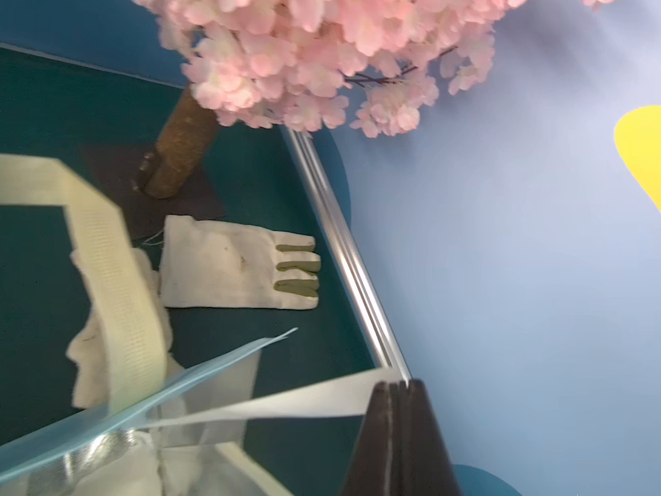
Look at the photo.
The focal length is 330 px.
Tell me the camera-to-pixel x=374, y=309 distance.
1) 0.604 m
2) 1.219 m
1
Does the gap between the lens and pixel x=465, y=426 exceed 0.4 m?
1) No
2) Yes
2
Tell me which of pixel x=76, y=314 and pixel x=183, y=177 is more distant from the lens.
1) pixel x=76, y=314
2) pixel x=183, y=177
2
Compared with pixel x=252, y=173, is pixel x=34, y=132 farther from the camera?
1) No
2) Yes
1
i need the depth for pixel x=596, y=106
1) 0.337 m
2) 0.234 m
1
